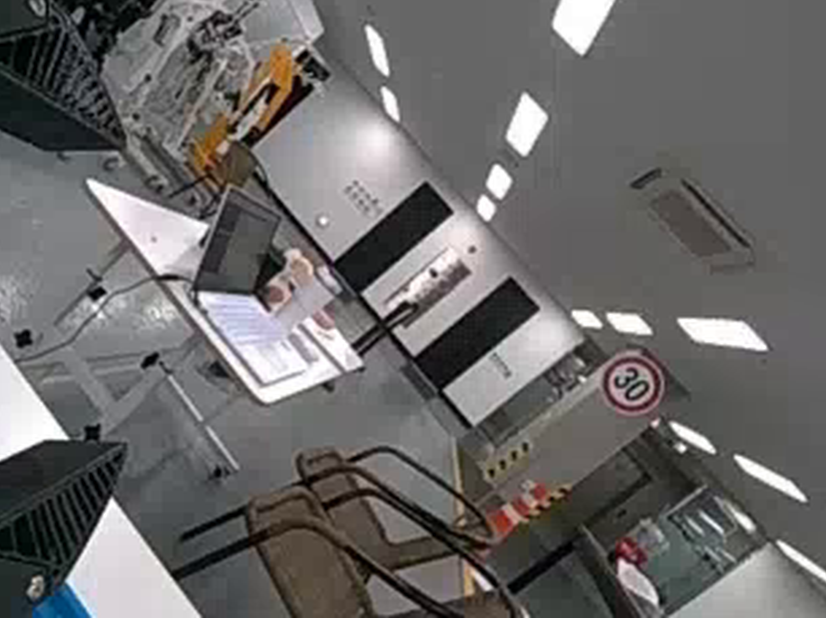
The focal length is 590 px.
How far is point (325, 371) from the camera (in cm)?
166.5
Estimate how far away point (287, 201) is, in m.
8.51
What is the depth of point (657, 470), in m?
9.30
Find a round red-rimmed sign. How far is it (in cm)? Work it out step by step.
Position in the image: (632, 376)
Endpoints: (603, 385), (662, 385)
Size in the image = 662 - 603 = 59 px
Actual size ≈ 44.8 cm
Distance from the camera = focal length × actual size / size in the image = 590 × 44.8 / 59 = 448.0 cm
